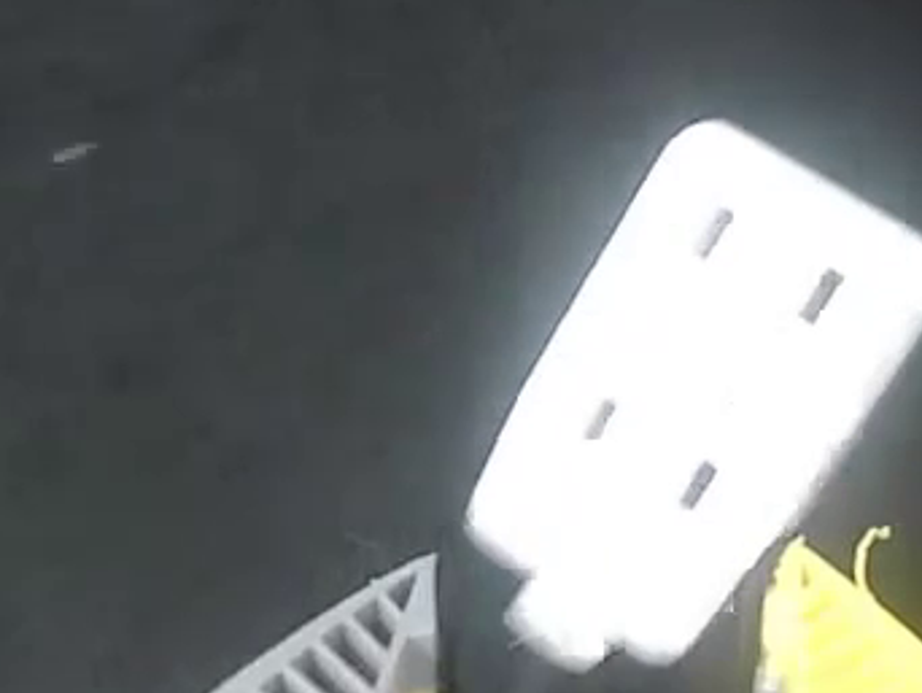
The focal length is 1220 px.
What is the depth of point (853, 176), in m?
0.146
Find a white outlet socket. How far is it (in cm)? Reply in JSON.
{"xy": [713, 370], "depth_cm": 13.4}
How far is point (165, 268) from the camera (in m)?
0.143
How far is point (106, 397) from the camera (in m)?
0.144
